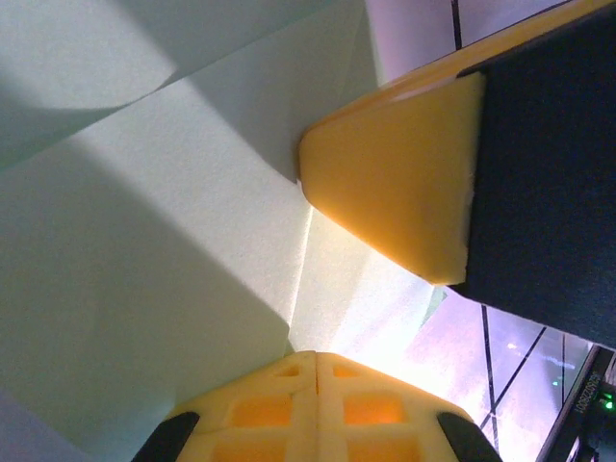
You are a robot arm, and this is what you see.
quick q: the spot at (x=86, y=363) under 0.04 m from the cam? no
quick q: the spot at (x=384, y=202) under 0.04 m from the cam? no
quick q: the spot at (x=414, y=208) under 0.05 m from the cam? no
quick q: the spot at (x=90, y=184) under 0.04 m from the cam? no
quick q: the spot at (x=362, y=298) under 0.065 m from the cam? no
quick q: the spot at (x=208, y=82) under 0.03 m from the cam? no
